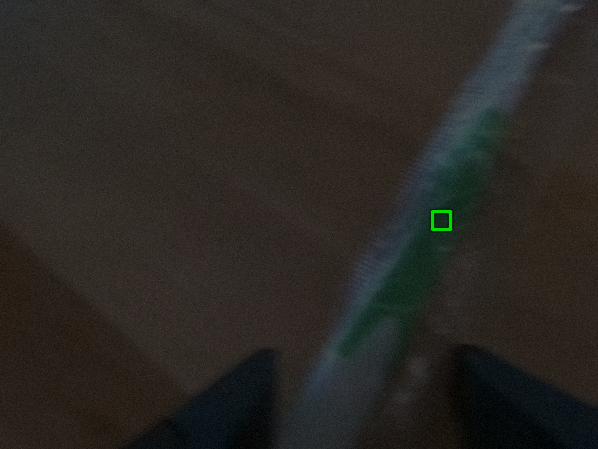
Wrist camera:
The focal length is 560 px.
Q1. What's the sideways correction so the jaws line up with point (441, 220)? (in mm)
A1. From here, 14 millimeters to the right.

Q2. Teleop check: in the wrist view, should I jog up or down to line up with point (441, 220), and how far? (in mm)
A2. Move 25 millimeters up.

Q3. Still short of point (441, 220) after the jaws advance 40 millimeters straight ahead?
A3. no

